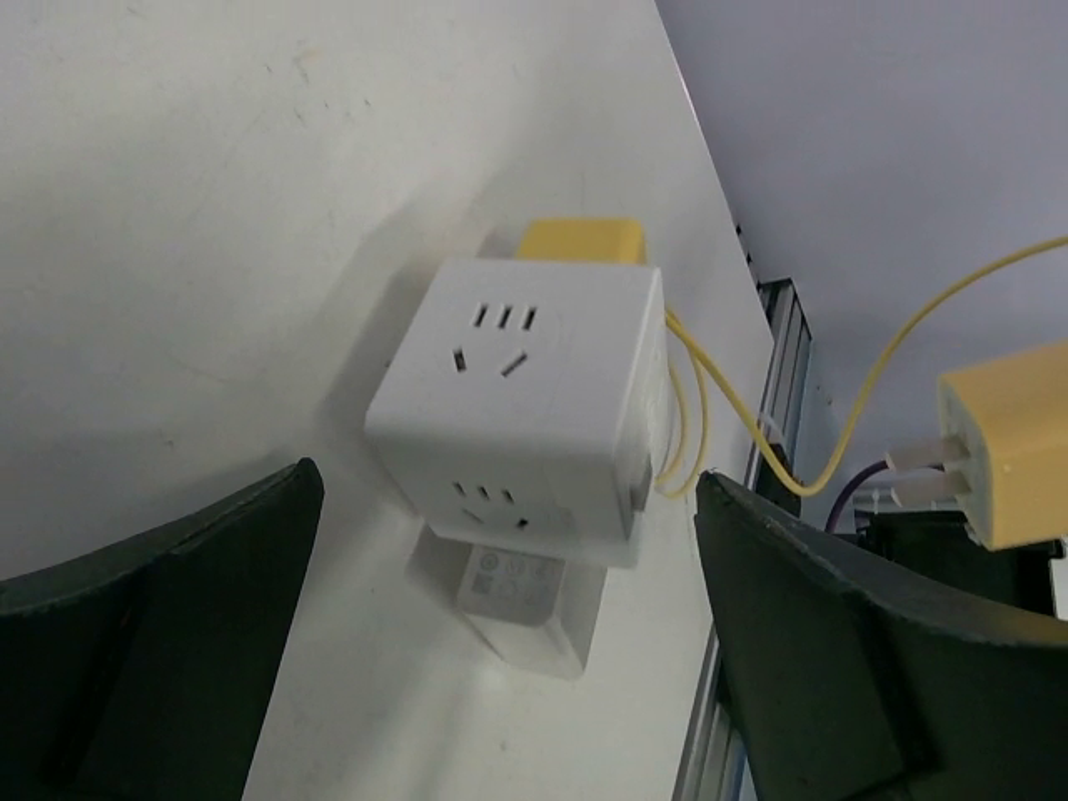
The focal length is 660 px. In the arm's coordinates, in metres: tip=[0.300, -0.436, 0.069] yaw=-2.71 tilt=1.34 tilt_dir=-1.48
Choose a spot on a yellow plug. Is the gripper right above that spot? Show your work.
Yellow plug: at (1003, 408)
Where the gripper would land: (505, 482)
Offset right in the image ≈ 0.040 m
Offset up in the image ≈ 0.012 m
Image right, in the arm's axes = (cos(yaw), sin(yaw)) = (cos(-2.71), sin(-2.71)) = (-0.908, -0.418)
Image up, in the arm's axes = (-sin(yaw), cos(yaw)) = (0.418, -0.908)
Move = offset right * image right + offset up * image up = 0.040 * (-0.908, -0.418) + 0.012 * (0.418, -0.908) = (-0.031, -0.028) m
New position = tip + move = (0.300, -0.436) + (-0.031, -0.028) = (0.269, -0.464) m
Distance to move = sqrt((-0.031)^2 + (-0.028)^2) = 0.042 m
Lined up (within 0.02 m)? 0.042 >= 0.02, so no
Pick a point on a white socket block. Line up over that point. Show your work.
White socket block: at (518, 421)
Where the gripper would land: (505, 482)
Offset right in the image ≈ -0.009 m
Offset up in the image ≈ 0.012 m
Image right, in the arm's axes = (cos(yaw), sin(yaw)) = (cos(-2.71), sin(-2.71)) = (-0.908, -0.418)
Image up, in the arm's axes = (-sin(yaw), cos(yaw)) = (0.418, -0.908)
Move = offset right * image right + offset up * image up = -0.009 * (-0.908, -0.418) + 0.012 * (0.418, -0.908) = (0.013, -0.007) m
New position = tip + move = (0.300, -0.436) + (0.013, -0.007) = (0.313, -0.443) m
Distance to move = sqrt(0.013^2 + (-0.007)^2) = 0.015 m
Lined up before the move (within 0.02 m)? 0.015 < 0.02, so yes
